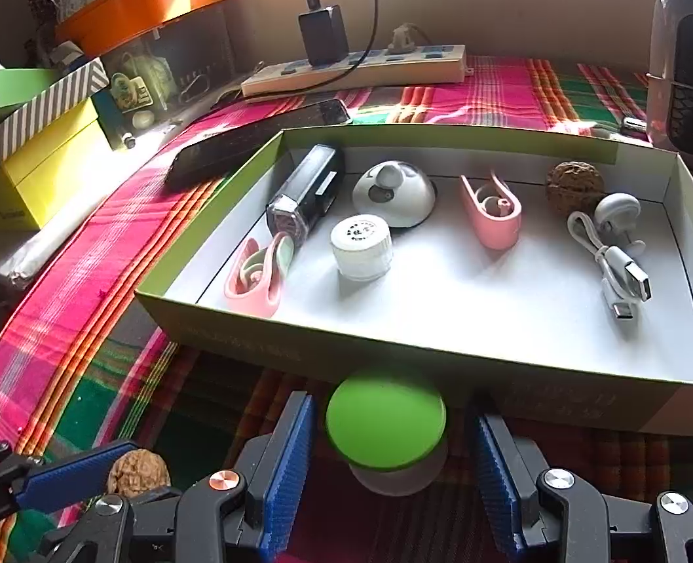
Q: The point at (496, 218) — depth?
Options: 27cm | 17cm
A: 17cm
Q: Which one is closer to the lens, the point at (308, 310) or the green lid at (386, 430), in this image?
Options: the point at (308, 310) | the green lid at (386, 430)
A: the green lid at (386, 430)
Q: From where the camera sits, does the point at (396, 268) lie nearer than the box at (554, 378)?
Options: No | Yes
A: No
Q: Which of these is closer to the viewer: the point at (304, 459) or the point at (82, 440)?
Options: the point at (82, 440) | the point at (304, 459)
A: the point at (304, 459)
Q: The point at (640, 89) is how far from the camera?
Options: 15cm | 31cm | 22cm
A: 31cm
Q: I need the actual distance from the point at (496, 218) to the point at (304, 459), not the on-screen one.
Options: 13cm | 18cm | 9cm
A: 13cm
